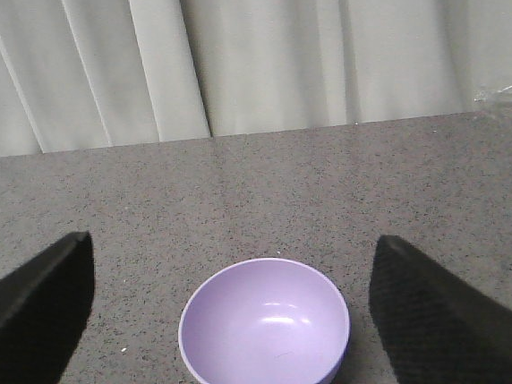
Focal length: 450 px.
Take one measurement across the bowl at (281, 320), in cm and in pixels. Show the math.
Real span ~ 13.1 cm
Opposite edges: (180, 320), (348, 320)
Span in pixels = 348 - 180 = 168 px
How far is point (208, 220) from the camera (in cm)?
57.0
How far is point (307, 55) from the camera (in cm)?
70.8
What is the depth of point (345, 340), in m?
0.315
